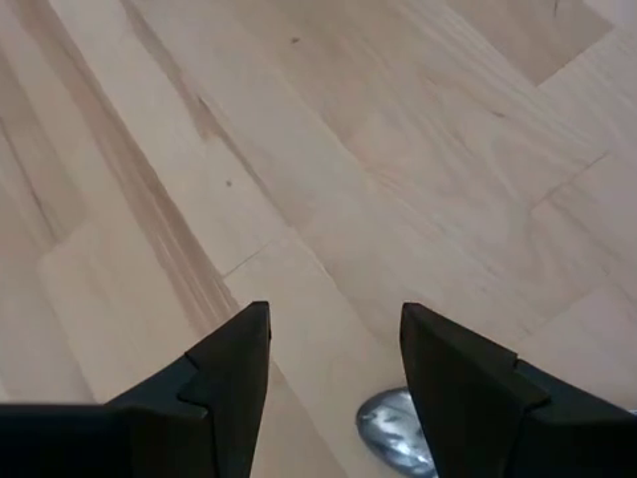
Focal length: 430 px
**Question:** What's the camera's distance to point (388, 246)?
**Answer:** 8.5 in

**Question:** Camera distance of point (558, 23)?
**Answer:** 8.9 in

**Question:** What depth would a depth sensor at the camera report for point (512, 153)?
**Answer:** 8.5 in

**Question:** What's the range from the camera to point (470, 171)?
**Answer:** 8.5 in

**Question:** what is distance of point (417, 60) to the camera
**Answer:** 9.2 in

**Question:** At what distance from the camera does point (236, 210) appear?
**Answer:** 9.2 in

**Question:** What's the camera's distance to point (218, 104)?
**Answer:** 9.8 in

